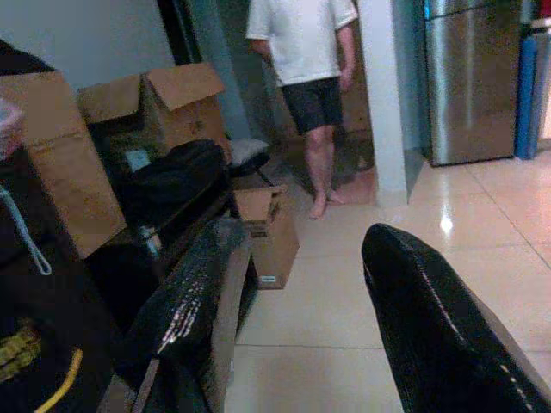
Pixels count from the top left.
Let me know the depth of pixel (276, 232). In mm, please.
1349 mm

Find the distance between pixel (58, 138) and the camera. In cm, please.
81 cm

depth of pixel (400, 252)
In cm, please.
8 cm

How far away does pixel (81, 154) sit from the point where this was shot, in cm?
85 cm

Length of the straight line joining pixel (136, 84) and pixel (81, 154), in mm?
427 mm

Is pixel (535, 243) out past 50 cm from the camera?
Yes

